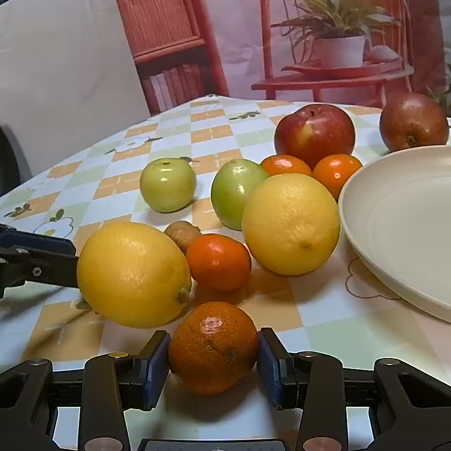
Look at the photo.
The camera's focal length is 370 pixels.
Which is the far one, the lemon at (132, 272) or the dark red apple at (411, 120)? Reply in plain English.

The farther one is the dark red apple.

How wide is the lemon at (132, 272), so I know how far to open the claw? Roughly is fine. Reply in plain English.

It's about 0.06 meters across.

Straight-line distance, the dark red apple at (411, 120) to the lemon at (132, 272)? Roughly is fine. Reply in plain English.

About 0.25 meters.

